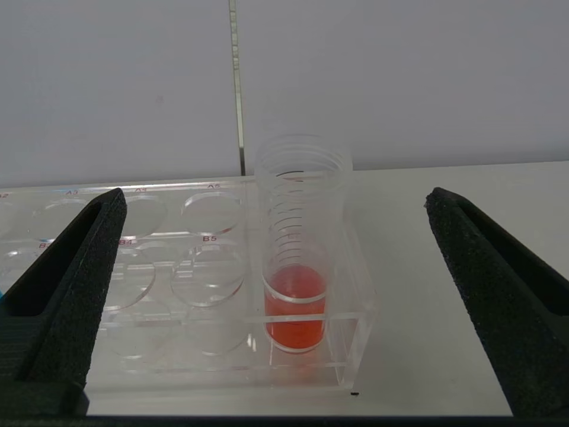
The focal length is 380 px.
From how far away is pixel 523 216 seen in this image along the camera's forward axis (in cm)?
30.6

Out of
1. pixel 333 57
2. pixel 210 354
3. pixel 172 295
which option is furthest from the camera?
pixel 333 57

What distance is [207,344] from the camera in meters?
0.23

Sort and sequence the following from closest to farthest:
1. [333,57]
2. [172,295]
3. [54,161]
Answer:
[172,295], [333,57], [54,161]

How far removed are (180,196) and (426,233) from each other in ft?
0.67

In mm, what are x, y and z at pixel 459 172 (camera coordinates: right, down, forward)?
(147, -35, 340)

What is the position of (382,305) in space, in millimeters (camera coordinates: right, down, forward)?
(64, 61, 261)

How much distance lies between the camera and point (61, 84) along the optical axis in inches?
10.36

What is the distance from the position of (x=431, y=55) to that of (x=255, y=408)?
0.26 metres

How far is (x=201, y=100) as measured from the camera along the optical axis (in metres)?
0.29

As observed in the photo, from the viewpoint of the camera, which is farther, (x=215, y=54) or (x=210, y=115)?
(x=210, y=115)

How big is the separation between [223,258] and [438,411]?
0.16m

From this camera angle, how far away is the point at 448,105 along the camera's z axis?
1.026 feet

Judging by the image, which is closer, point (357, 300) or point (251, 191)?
point (357, 300)

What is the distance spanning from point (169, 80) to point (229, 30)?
57 mm

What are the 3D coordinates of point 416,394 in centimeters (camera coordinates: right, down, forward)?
(7.2, 9.9, 21.7)

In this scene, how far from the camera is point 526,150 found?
348 millimetres

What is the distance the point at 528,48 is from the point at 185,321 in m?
0.30

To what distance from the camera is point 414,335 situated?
0.24 meters

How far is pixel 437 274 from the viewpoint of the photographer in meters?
0.28

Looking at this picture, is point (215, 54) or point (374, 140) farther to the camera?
point (374, 140)

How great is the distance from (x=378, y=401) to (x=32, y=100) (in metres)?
0.31

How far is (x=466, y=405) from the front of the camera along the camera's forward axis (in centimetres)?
21.3
